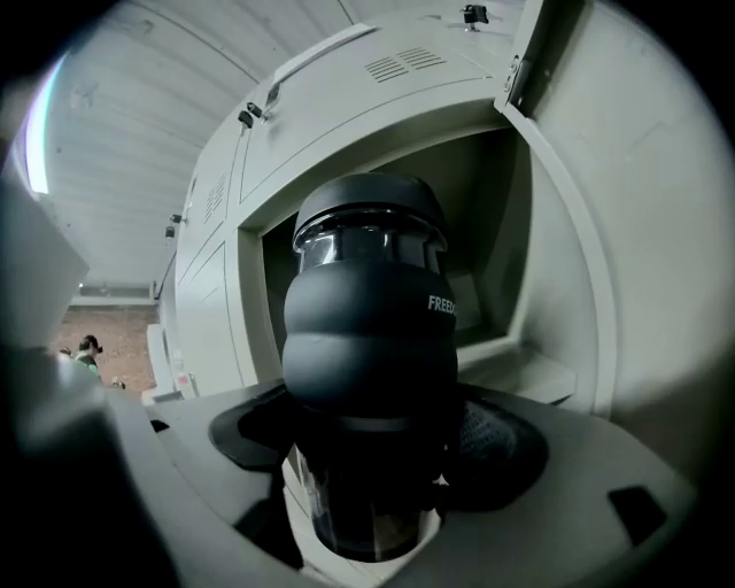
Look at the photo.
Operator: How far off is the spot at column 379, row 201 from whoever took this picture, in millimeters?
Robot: 74 millimetres
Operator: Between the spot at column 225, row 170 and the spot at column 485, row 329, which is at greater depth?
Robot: the spot at column 485, row 329
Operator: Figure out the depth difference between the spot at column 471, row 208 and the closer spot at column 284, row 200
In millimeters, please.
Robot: 132 millimetres
